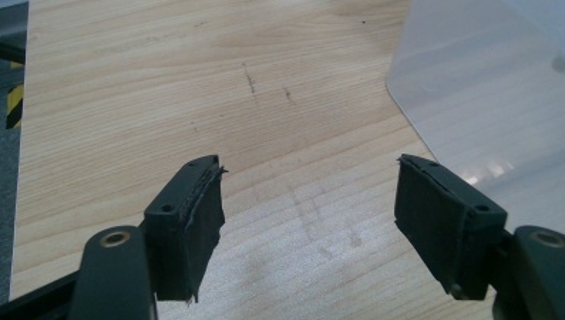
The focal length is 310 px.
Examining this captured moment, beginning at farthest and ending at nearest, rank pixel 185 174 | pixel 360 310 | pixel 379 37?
pixel 379 37 > pixel 360 310 > pixel 185 174

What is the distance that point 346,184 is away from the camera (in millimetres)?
172

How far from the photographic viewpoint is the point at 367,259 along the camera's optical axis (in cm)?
15.1

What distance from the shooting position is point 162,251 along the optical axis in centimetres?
7.0

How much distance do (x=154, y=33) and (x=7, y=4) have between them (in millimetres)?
1386

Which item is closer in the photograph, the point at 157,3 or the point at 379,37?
the point at 379,37

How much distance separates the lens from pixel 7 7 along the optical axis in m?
1.14

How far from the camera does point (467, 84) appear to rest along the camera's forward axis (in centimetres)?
14.0

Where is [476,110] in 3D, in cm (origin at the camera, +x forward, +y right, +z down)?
(14.1, 8.8, -2.3)

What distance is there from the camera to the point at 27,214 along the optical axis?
167 millimetres

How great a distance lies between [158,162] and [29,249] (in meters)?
0.08

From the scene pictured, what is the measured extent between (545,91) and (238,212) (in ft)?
0.46

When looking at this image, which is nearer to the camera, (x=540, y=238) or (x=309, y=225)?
(x=540, y=238)

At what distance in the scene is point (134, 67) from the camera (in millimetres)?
221

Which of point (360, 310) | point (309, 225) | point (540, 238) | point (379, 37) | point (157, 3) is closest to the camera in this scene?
point (540, 238)

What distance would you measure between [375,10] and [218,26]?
0.12 meters

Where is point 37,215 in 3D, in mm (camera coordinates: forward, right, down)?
(167, -135, 31)

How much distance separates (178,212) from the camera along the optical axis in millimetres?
69

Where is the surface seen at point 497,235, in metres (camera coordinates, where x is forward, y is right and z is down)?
(0.069, 0.048, 0.017)

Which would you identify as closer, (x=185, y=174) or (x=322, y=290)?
(x=185, y=174)

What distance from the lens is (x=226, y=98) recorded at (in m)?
0.20

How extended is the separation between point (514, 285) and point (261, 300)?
10.7cm

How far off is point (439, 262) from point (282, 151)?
11.5 cm
